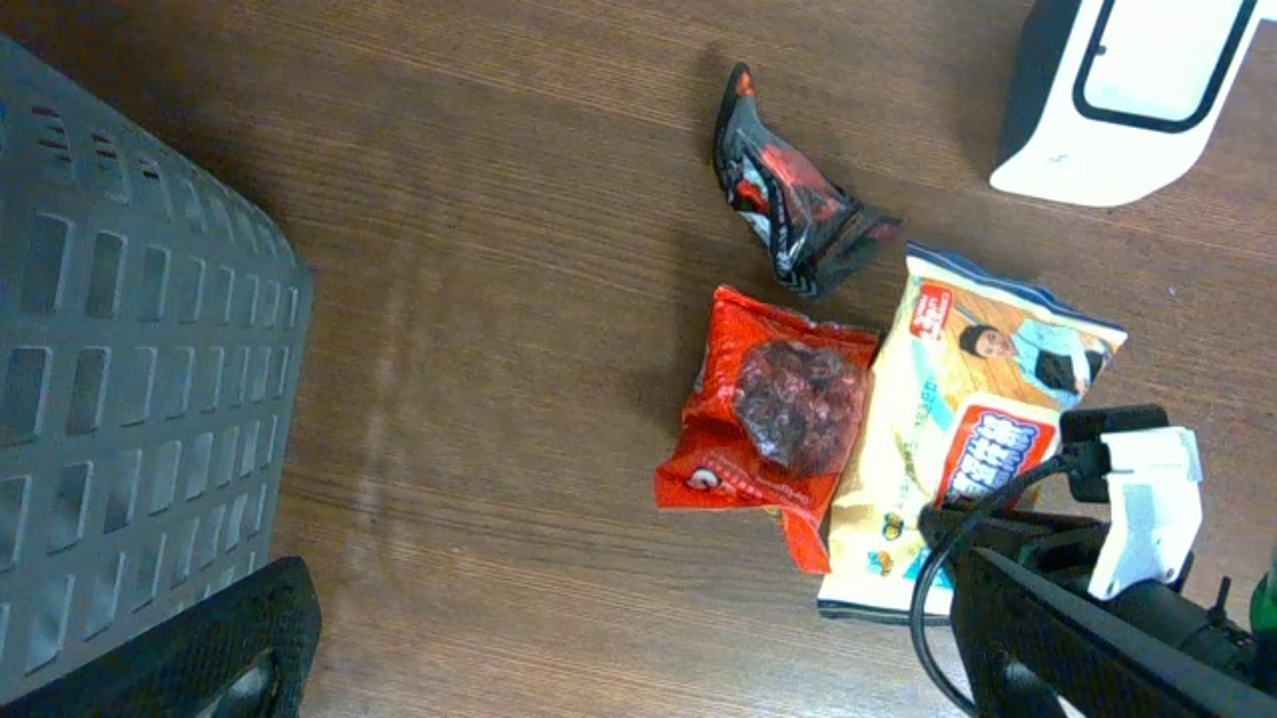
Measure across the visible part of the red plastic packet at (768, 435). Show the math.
Physical size ~ 11.1 cm
Edge pixels: (747, 507), (805, 318)
Size in pixels = sqrt((805 - 747)**2 + (507 - 318)**2) = 198 px
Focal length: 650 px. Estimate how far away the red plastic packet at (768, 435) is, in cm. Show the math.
Distance = focal length * physical size / size in pixels = 650 * 11.1 / 198 = 36.4 cm
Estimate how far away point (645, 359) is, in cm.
39.3
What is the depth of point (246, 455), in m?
0.311
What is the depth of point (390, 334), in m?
0.388
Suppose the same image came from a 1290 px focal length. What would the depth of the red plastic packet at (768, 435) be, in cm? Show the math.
Distance = focal length * physical size / size in pixels = 1290 * 11.1 / 198 = 72.3 cm
